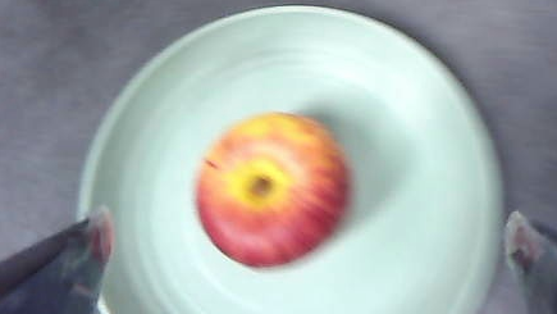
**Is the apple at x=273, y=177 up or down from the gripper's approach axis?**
down

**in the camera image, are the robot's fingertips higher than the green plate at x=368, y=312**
yes

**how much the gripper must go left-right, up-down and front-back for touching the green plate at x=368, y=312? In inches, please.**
1.1 right; 4.7 down; 4.6 forward

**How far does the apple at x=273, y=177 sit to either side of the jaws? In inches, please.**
0.6 left

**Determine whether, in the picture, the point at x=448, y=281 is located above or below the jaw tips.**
below

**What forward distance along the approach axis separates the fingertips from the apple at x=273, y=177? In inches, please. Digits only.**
3.6

